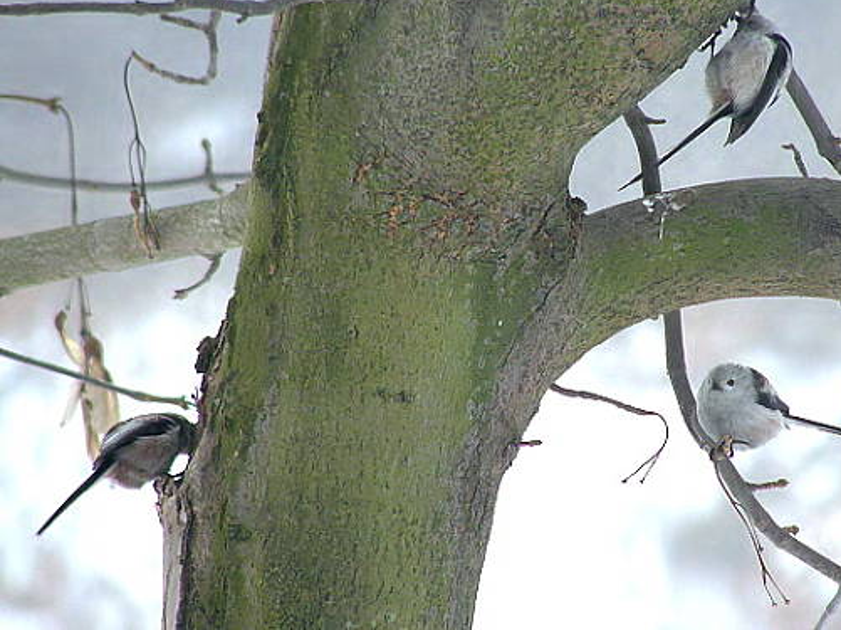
1. Need depth of the bird perched on thin twig @ x=742, y=78 from the camera. Round it.
0.88 metres
2. Which of the surface at x=67, y=83 or the surface at x=370, y=160 is the shorter distance from the camera?
the surface at x=370, y=160
3. I want to know how far the surface at x=813, y=22 is from the bird perched on thin twig @ x=742, y=78. Round it.
0.34 metres
4. Could you tell me how far apart the surface at x=487, y=382 and the surface at x=370, y=160 really are? Round it.
0.12 metres
5. What's the depth to the surface at x=813, y=22? Round it.
1.20 metres
6. Give the depth of the surface at x=487, y=382 relative to the camera. Round it.
0.77 metres
